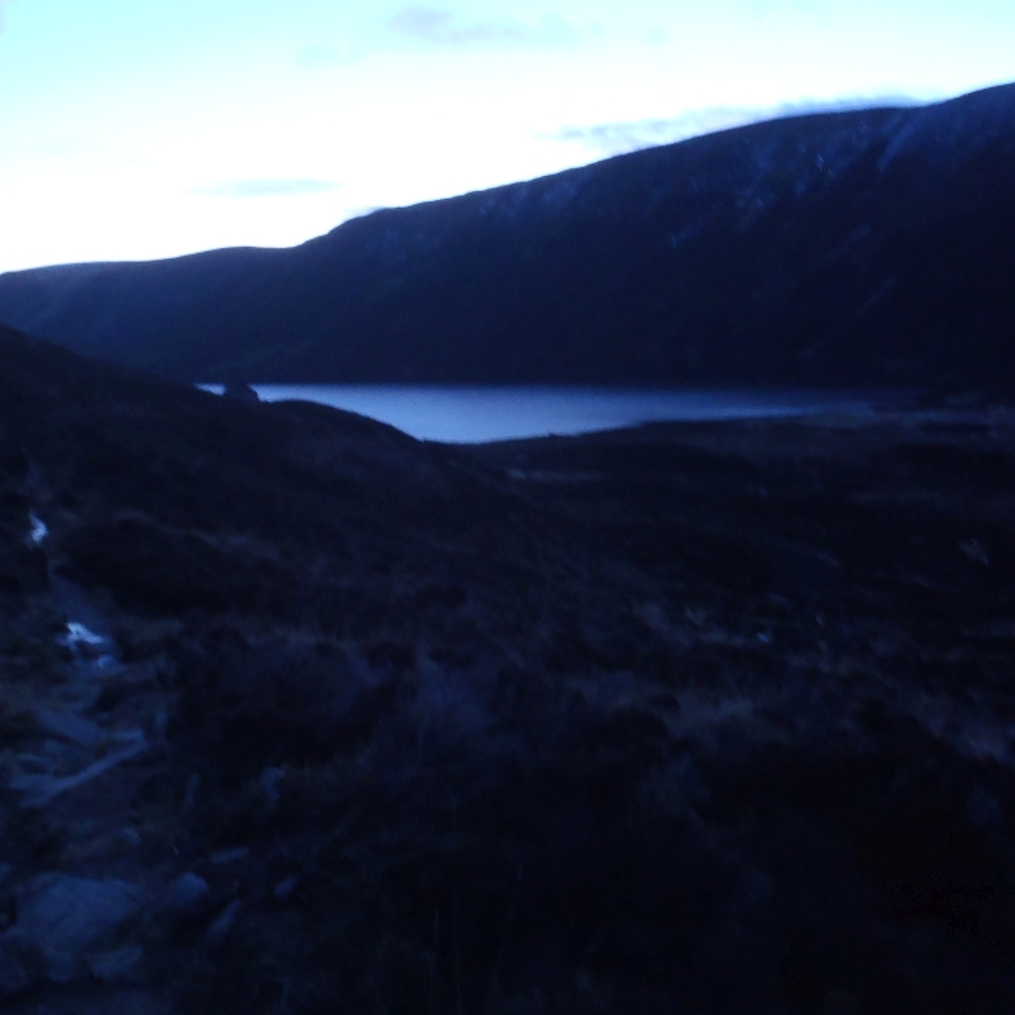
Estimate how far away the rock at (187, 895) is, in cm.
410.0
